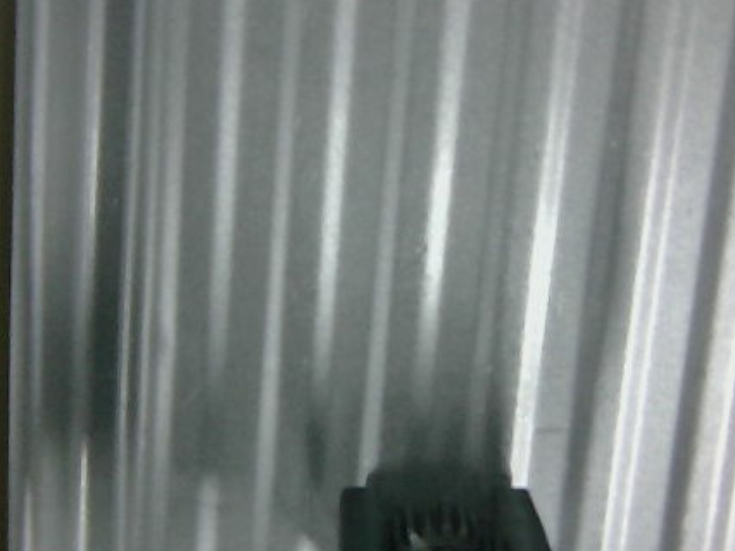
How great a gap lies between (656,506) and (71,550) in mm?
116

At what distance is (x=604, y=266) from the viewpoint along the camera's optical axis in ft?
0.492

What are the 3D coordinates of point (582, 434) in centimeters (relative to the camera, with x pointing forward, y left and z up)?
(15.6, -4.2, -3.1)

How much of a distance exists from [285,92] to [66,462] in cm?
8.4

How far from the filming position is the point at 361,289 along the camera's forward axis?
152 mm

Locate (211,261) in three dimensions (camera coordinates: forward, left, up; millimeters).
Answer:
(152, 29, 3)

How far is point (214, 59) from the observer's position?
0.145m

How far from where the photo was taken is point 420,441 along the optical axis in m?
0.157

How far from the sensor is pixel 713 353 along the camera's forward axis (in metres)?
0.152

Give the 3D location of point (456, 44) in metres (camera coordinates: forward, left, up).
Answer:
(0.144, -0.016, 0.042)

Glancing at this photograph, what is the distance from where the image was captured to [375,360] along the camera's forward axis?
0.506 feet

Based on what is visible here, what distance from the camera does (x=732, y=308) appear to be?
5.93 inches

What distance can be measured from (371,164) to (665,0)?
6.0 cm

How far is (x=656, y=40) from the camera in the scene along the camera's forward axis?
0.467 ft

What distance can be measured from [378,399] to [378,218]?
35mm

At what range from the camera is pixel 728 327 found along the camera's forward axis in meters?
0.151

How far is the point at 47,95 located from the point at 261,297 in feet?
0.173

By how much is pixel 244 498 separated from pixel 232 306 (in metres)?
0.039
